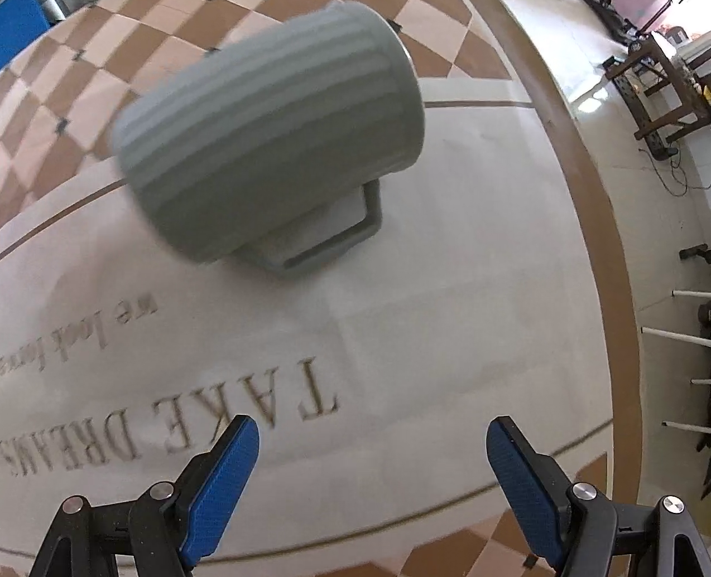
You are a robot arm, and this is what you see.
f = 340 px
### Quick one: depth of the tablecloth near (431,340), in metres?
0.169 metres

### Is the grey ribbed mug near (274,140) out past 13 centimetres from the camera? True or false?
false

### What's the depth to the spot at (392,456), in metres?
0.161 metres

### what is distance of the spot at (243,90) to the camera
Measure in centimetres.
8.9 centimetres

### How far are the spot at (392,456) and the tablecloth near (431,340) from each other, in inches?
2.5 inches

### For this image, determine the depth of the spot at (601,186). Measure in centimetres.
19.4 centimetres

